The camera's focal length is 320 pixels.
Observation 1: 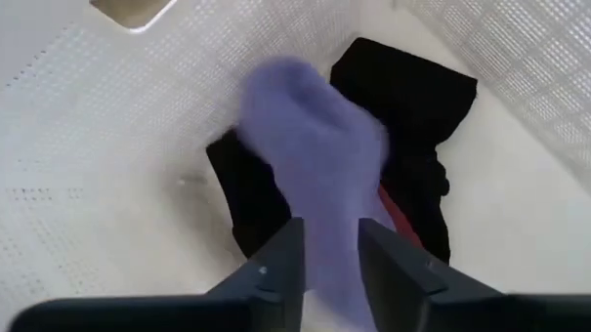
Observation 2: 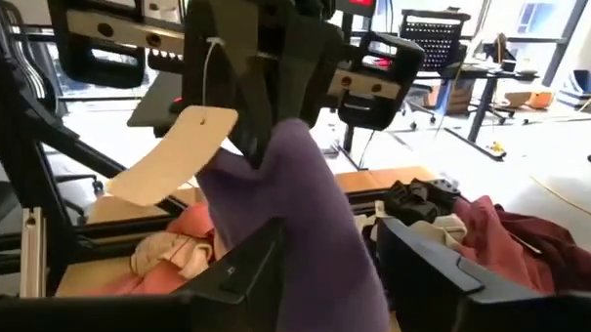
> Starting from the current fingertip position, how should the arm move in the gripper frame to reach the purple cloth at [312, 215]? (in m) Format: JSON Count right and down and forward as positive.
{"right_m": -0.009, "down_m": -0.005, "forward_m": 0.001}
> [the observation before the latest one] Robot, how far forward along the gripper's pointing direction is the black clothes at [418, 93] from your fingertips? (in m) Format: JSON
{"answer_m": 0.178}
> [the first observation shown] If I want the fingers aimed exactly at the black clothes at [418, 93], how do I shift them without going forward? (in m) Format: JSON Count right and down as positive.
{"right_m": 0.082, "down_m": -0.027}
